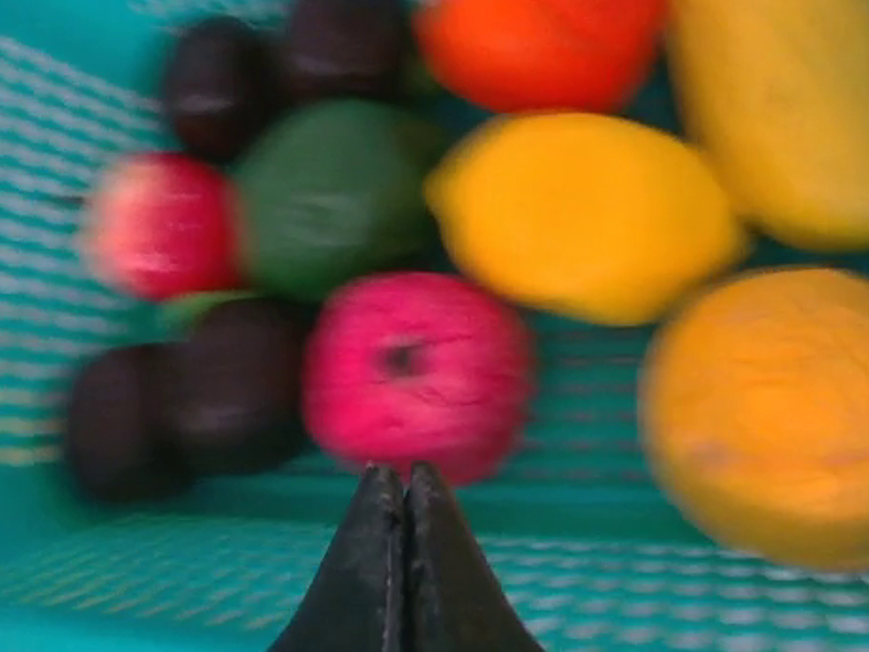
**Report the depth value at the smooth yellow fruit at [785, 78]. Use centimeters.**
19.3

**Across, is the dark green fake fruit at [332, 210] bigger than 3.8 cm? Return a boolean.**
true

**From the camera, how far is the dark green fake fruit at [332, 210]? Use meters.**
0.235

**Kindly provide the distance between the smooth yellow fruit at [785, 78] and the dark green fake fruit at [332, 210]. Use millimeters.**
134

